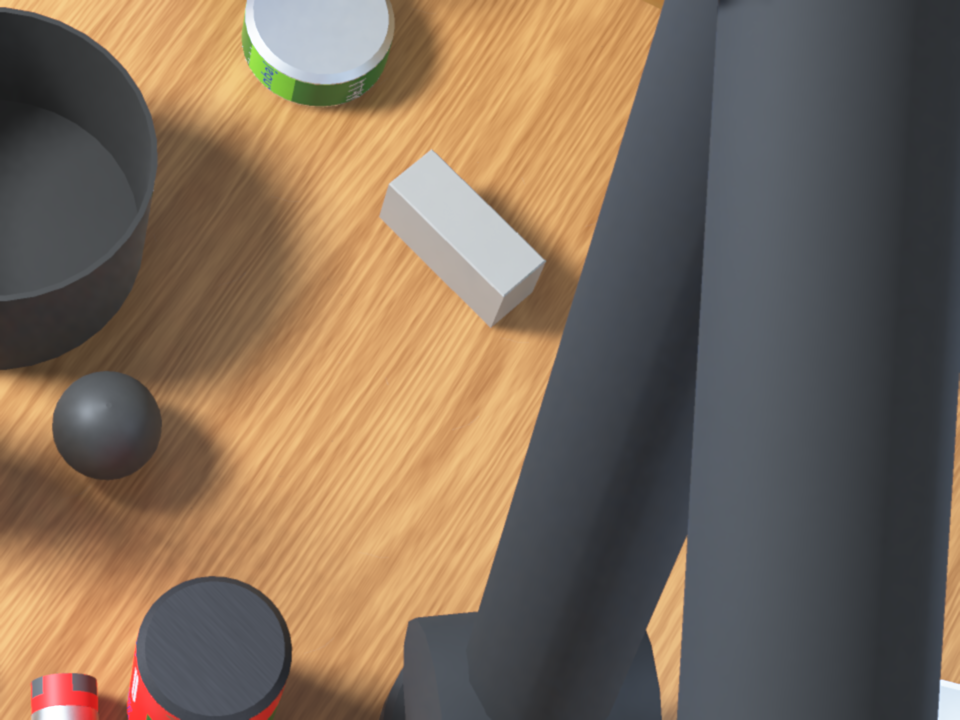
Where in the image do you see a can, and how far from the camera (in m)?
(210,654), 1.179 m

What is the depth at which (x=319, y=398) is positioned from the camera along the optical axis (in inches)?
53.51

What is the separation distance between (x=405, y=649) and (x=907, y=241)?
1.969 ft

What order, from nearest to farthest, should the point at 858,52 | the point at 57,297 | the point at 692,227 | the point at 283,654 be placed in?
the point at 858,52 → the point at 692,227 → the point at 283,654 → the point at 57,297

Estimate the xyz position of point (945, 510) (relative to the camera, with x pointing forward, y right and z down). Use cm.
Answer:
(70.6, 13.1, 4.2)

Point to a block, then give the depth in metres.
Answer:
[461,238], 1.364 metres

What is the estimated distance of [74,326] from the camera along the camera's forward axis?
1316mm

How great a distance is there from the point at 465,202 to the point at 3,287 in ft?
0.836

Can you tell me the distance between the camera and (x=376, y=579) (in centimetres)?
132.4

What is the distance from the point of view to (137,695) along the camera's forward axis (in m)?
1.204

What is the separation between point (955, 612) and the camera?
4.503 ft

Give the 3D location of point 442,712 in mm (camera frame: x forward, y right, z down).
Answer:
(1156, -17, 163)

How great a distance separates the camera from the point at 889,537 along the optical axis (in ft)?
2.252

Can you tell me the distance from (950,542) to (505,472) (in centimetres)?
25.2

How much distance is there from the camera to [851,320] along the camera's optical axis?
681mm

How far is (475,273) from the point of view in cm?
136.2

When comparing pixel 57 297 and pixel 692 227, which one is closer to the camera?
pixel 692 227

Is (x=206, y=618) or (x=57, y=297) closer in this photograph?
(x=206, y=618)

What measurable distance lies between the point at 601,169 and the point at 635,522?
0.493 m
